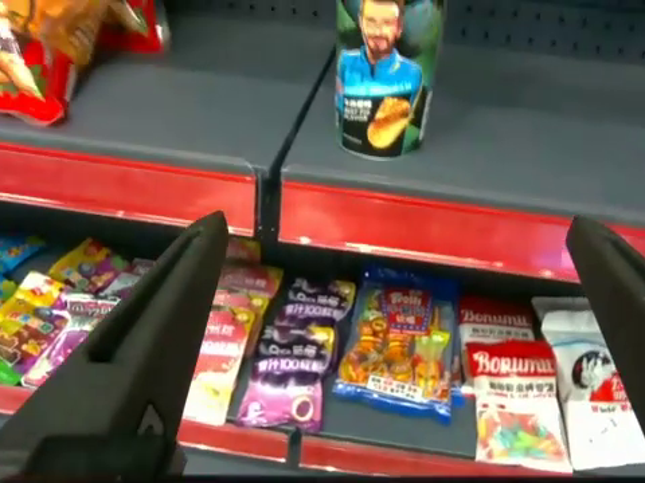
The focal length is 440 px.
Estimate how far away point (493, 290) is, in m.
0.744
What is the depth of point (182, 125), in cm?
32.0
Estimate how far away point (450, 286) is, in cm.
72.2
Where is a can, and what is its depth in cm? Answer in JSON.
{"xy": [390, 28], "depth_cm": 24.6}
